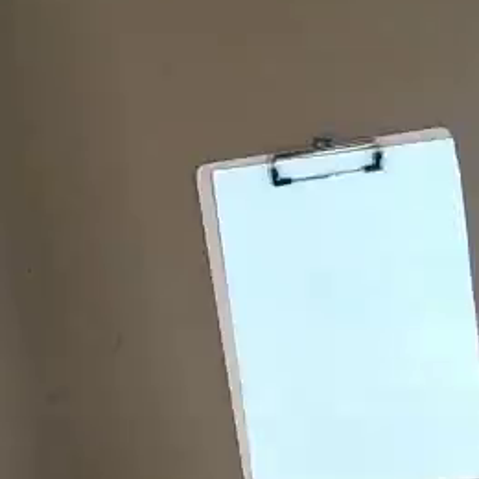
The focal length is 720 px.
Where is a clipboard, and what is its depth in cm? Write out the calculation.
Location: (336, 238)
Endpoints: (221, 337), (472, 298)
Size in the image = sqrt((472 - 221)^2 + (337 - 298)^2) = 254 px
Real size: about 22.2 cm
Depth = focal length * real size / size in the image = 720 * 22.2 / 254 = 62.9 cm
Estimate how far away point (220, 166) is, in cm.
61.5
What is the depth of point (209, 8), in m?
0.61
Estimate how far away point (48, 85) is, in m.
0.61
